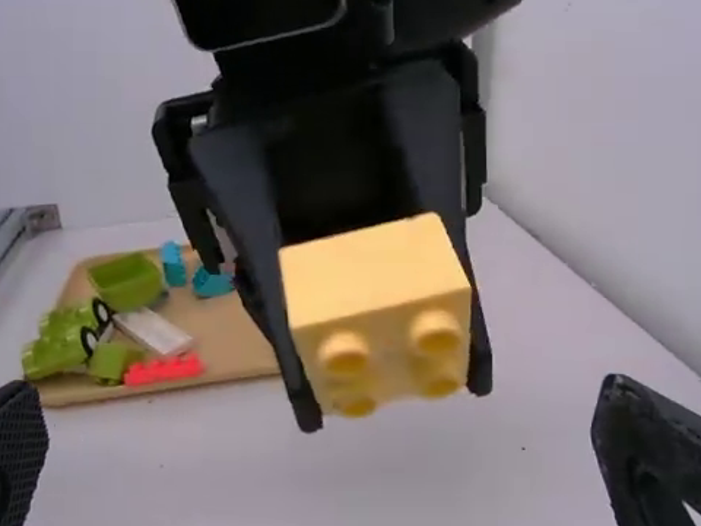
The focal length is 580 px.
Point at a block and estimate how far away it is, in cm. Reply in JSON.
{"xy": [383, 307], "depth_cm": 10.1}
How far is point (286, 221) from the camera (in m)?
0.183
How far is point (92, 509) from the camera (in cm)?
38.9
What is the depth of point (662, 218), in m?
0.532
